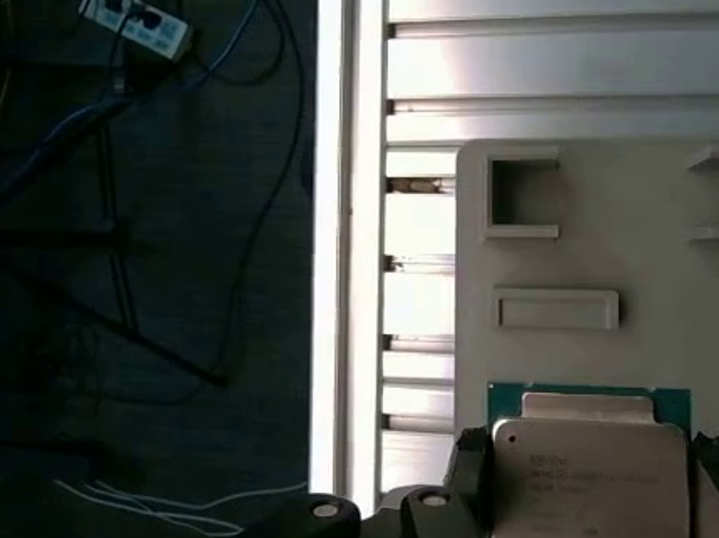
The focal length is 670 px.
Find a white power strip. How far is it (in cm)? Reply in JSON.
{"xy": [163, 32], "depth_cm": 123.3}
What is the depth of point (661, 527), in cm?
14.2
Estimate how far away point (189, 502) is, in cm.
120.5
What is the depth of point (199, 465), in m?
1.204
